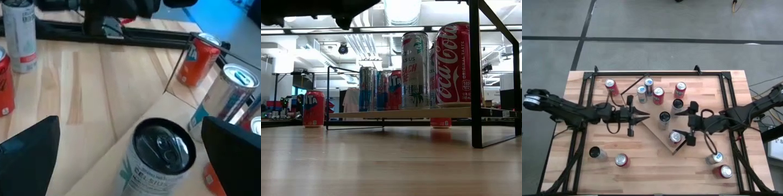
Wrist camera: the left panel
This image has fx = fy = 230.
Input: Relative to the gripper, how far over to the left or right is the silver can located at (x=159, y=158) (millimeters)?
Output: 25 millimeters to the right
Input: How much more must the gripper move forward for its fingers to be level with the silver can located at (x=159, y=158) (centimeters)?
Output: 5.6 centimeters
